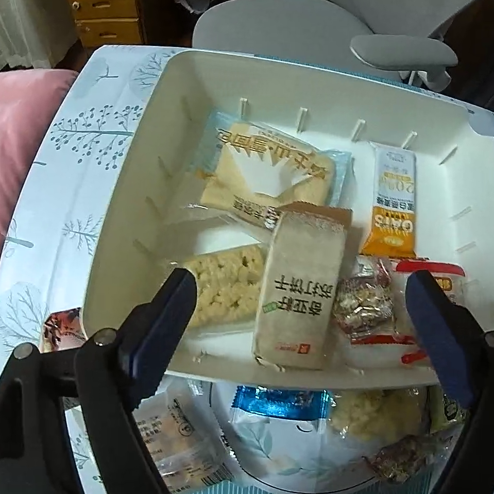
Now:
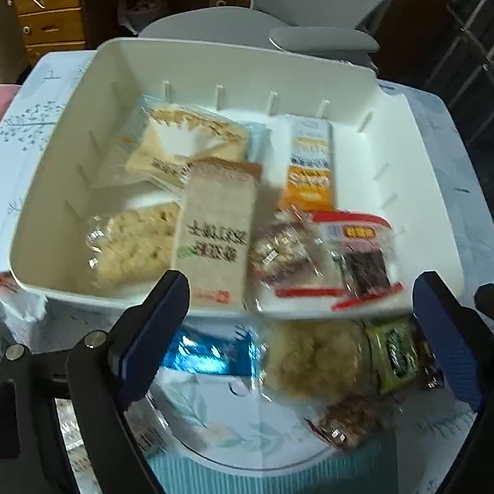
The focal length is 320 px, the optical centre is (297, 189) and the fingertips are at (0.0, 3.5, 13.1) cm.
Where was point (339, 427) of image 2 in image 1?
[391, 465]
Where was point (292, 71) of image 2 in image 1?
[382, 99]
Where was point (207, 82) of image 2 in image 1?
[289, 103]
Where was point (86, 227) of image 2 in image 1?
[159, 269]
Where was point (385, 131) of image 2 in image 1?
[470, 170]
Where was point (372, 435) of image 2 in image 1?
[417, 472]
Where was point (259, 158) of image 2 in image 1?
[343, 195]
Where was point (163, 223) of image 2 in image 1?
[244, 270]
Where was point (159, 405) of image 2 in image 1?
[230, 440]
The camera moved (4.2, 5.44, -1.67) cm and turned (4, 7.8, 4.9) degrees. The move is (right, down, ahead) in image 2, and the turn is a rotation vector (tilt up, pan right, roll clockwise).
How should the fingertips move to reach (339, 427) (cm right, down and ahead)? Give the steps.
Match in image 1: (391, 465)
Lens distortion: too large to triangulate
Estimated depth ~ 19.7 cm
Right of the camera ~ 3.3 cm
Down from the camera ~ 18.6 cm
Offset = (right, down, depth) - fingertips = (3.3, 18.6, 19.7) - (0.0, 3.5, 13.1) = (3.3, 15.1, 6.6) cm
Between the fingers? no
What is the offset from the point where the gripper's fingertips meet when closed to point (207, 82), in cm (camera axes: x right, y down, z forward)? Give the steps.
Match in image 1: (289, 103)
Lens distortion: too large to triangulate
Estimated depth ~ 31.0 cm
Right of the camera ~ -9.3 cm
Down from the camera ~ -11.1 cm
Offset = (right, down, depth) - fingertips = (-9.3, -11.1, 31.0) - (0.0, 3.5, 13.1) = (-9.3, -14.6, 17.9) cm
Between the fingers? no
